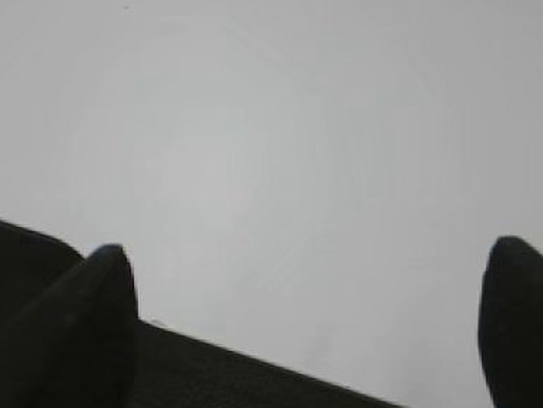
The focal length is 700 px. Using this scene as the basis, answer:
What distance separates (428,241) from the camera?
1.054 feet

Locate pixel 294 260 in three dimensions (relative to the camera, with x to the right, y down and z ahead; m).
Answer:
(0.011, 0.026, 0.323)

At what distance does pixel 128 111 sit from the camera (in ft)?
1.162

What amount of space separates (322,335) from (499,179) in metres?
0.113

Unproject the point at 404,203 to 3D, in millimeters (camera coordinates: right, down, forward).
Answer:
(63, 0, 328)

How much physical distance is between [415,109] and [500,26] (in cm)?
6.9

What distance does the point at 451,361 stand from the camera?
0.303 meters

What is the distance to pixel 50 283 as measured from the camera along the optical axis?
1.034 metres

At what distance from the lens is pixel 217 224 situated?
1.086 ft

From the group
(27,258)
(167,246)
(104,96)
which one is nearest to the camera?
(167,246)

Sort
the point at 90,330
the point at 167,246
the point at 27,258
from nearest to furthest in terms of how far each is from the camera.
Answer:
1. the point at 90,330
2. the point at 167,246
3. the point at 27,258

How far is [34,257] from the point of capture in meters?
1.046

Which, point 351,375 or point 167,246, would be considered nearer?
point 351,375

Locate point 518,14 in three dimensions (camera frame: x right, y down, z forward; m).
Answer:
(0.132, -0.101, 0.361)

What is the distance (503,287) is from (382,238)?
21.6 centimetres

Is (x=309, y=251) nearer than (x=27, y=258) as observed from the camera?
Yes

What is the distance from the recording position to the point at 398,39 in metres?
0.360

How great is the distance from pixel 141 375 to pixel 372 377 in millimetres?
750

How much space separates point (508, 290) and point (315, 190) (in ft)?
0.749

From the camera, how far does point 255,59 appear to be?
36.1 cm

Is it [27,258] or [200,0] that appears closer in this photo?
[200,0]

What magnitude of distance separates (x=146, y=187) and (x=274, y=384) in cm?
69.6

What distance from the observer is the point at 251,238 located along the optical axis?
1.075ft
